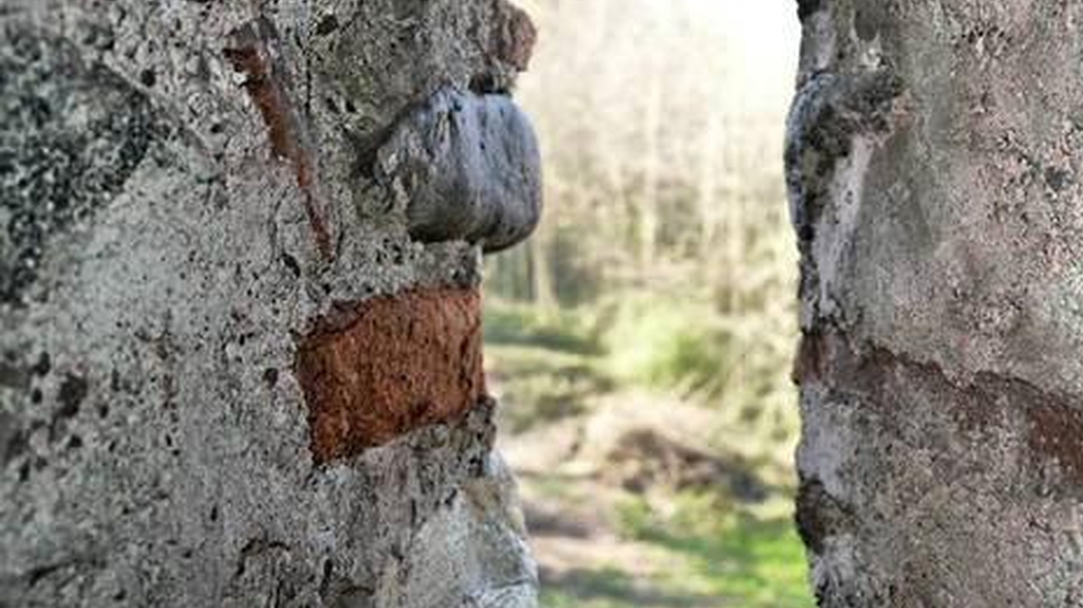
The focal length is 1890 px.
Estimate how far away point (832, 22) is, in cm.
127.8
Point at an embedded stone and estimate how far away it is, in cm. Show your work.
Position in the image: (464, 168)
Endpoints: (399, 122), (536, 224)
Size in the image = √((536 - 399)² + (224 - 122)²) = 171 px
Actual size ≈ 10.7 cm
Depth = focal length · actual size / size in the image = 1890 · 10.7 / 171 = 118.3 cm
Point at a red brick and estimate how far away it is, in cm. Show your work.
Position in the image: (390, 369)
Endpoints: (308, 413), (480, 320)
Size in the image = √((480 - 308)² + (413 - 320)²) = 196 px
Actual size ≈ 11.8 cm
Depth = focal length · actual size / size in the image = 1890 · 11.8 / 196 = 113.8 cm
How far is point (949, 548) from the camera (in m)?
1.127
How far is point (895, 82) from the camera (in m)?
1.192
